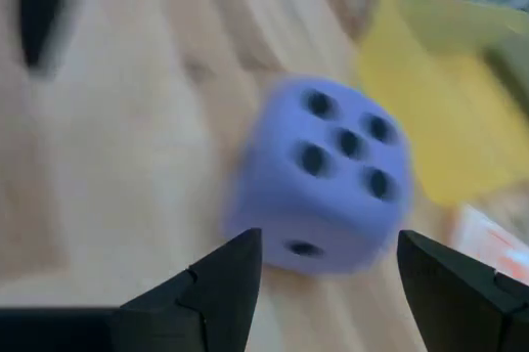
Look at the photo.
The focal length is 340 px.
The breadth of the purple die is about 78 millimeters.
The estimated depth of the purple die from the camera is 135 millimeters.
